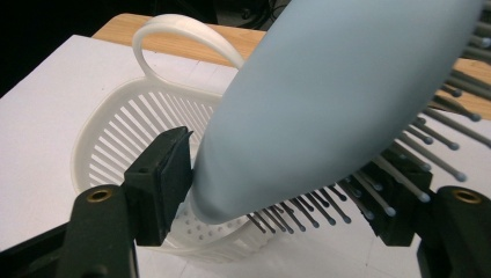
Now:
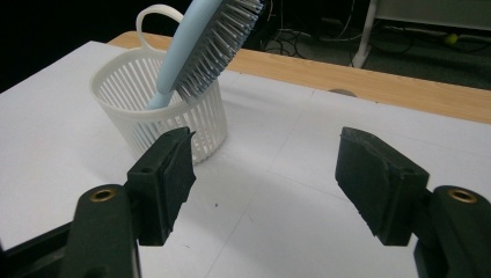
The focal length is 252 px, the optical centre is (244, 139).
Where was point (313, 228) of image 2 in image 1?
out of view
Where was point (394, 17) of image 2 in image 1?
out of view
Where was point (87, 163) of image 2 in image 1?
hidden
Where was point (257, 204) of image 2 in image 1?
out of view
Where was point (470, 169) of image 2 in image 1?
out of view
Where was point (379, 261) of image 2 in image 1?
out of view
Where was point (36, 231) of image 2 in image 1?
out of view
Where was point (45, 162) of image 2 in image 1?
hidden
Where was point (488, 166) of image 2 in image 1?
out of view
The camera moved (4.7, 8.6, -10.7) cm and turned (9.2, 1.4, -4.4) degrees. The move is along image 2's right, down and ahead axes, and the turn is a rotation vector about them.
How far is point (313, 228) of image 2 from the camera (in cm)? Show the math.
Match in image 1: out of view, so can't triangulate
Depth by eye ≈ 22.0 cm
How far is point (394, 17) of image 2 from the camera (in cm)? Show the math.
Match in image 1: out of view, so can't triangulate
Depth by eye ≈ 132.9 cm
